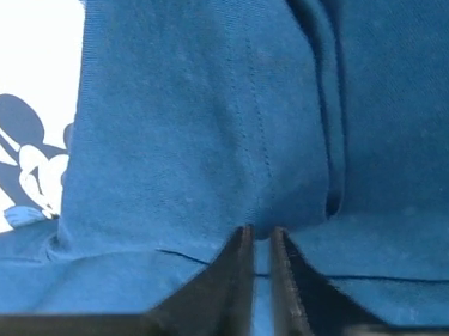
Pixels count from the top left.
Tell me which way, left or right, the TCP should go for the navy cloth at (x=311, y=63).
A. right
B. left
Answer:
A
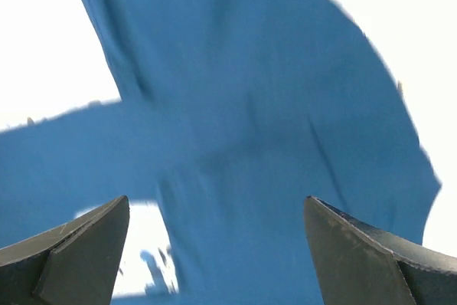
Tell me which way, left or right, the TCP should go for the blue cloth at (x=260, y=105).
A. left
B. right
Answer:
B
